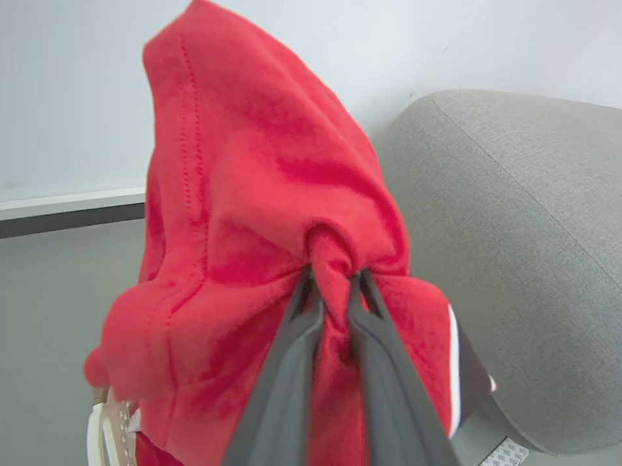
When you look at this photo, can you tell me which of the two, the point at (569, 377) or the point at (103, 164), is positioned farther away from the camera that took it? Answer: the point at (103, 164)
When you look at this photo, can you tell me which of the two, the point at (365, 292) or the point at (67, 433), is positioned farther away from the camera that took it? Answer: the point at (67, 433)
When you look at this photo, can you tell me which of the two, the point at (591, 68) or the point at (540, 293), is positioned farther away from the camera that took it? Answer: the point at (591, 68)
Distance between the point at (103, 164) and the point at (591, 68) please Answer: about 1.252 m
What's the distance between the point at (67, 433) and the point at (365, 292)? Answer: about 0.474 m
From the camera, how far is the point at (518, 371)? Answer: about 0.389 m
